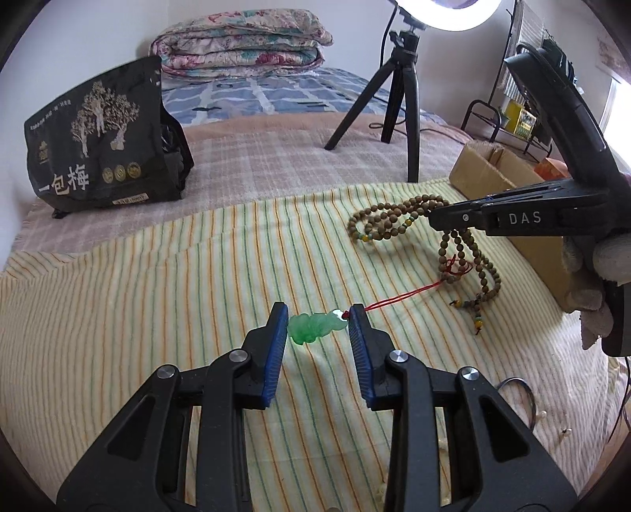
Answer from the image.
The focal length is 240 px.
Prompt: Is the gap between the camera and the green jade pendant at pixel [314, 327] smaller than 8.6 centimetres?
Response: Nope.

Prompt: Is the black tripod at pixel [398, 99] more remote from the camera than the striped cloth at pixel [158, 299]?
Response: Yep.

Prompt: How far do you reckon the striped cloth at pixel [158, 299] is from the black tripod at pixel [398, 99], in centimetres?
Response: 36.5

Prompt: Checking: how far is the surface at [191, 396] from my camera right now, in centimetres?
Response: 6.0

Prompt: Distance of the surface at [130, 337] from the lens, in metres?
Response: 0.120

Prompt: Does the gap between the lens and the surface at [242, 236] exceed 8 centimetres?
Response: Yep.

